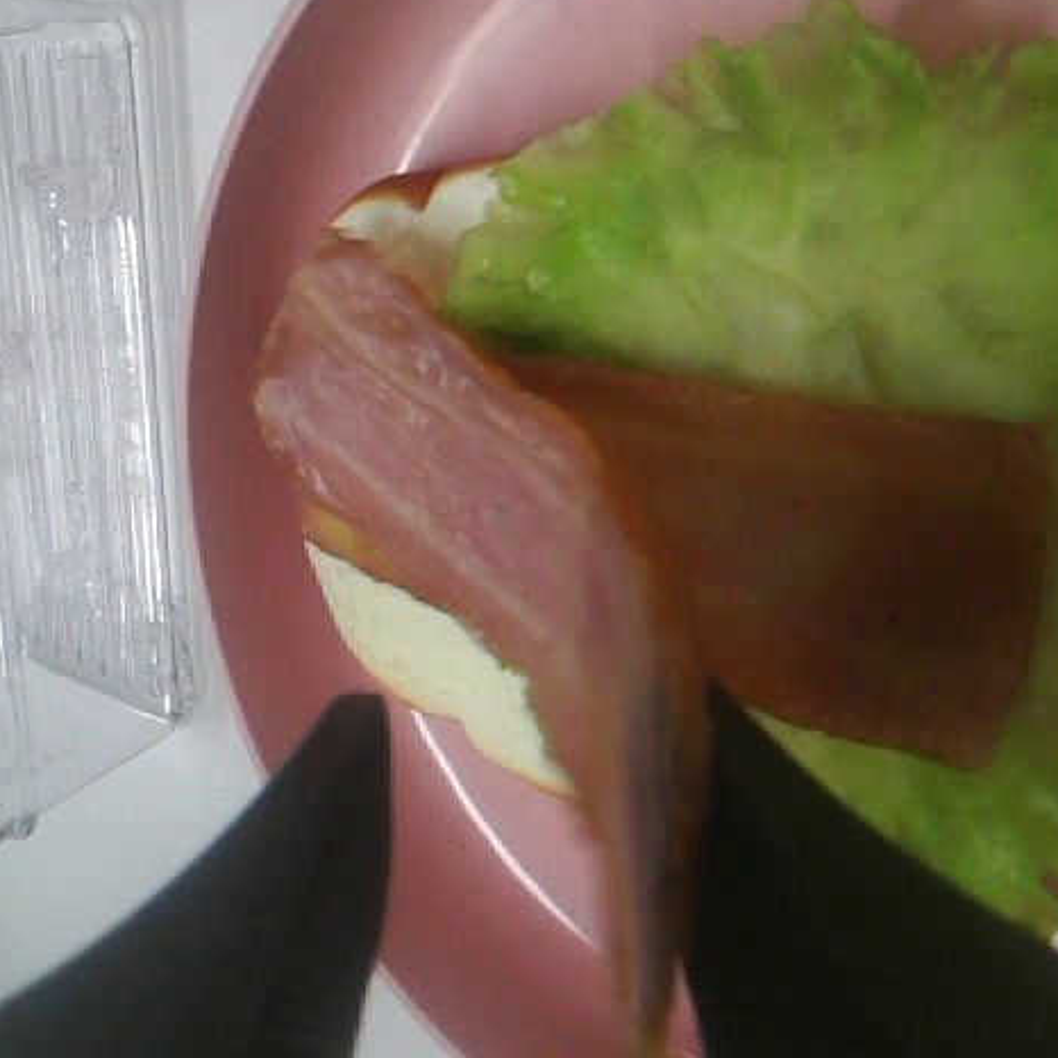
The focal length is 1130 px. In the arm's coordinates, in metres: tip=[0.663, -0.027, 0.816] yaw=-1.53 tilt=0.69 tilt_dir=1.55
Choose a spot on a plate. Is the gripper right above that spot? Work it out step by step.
Plate: at (398, 69)
Spot straight below the gripper: (694, 629)
Gap right in the image ≈ -0.069 m
Gap up in the image ≈ 0.071 m
Image right, in the arm's axes = (cos(yaw), sin(yaw)) = (cos(-1.53), sin(-1.53)) = (0.041, -0.999)
Image up, in the arm's axes = (-sin(yaw), cos(yaw)) = (0.999, 0.041)
Move = gap right · image right + gap up · image up = -0.069 · (0.041, -0.999) + 0.071 · (0.999, 0.041) = (0.068, 0.072) m
Target = tip + move = (0.663, -0.027) + (0.068, 0.072) = (0.731, 0.045) m
Distance to move = √(0.068² + 0.072²) = 0.099 m
Lined up (within 0.02 m)? 0.099 ≥ 0.02, so no
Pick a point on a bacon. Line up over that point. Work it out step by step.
Bacon: at (448, 480)
Spot straight below the gripper: (694, 629)
Gap right in the image ≈ -0.035 m
Gap up in the image ≈ 0.015 m
Image right, in the arm's axes = (cos(yaw), sin(yaw)) = (cos(-1.53), sin(-1.53)) = (0.041, -0.999)
Image up, in the arm's axes = (-sin(yaw), cos(yaw)) = (0.999, 0.041)
Move = gap right · image right + gap up · image up = -0.035 · (0.041, -0.999) + 0.015 · (0.999, 0.041) = (0.014, 0.036) m
Target = tip + move = (0.663, -0.027) + (0.014, 0.036) = (0.677, 0.009) m
Distance to move = √(0.014² + 0.036²) = 0.039 m
Lined up to begin with (within 0.02 m)? 0.039 ≥ 0.02, so no
